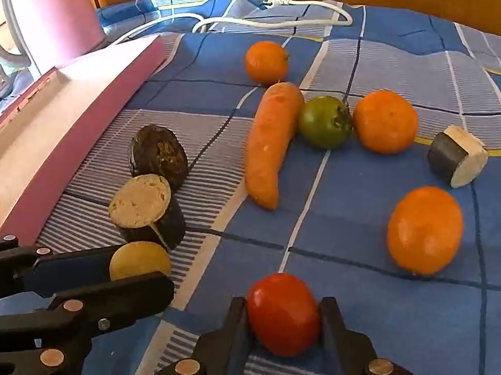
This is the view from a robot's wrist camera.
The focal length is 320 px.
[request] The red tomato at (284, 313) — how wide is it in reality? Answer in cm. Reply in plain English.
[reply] The width across the red tomato at (284, 313) works out to 2.5 cm.
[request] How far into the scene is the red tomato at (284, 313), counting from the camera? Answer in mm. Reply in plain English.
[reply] In camera coordinates, the red tomato at (284, 313) has a depth of 103 mm.
